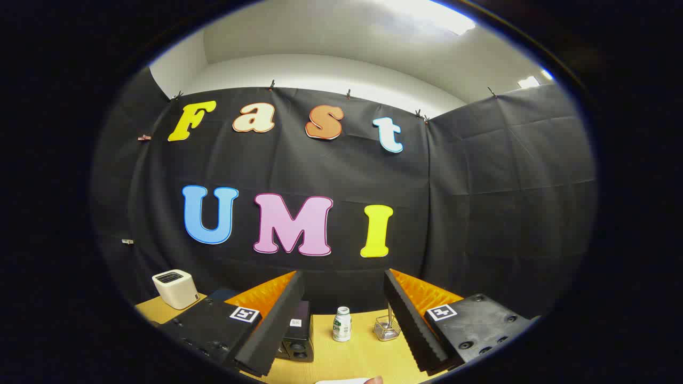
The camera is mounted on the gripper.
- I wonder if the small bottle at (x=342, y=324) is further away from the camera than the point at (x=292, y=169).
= no
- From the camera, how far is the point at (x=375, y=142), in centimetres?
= 96.6
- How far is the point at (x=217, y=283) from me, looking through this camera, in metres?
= 0.588
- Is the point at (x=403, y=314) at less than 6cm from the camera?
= no
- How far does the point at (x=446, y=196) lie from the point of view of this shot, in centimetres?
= 90.8
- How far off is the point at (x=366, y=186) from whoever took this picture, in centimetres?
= 90.1
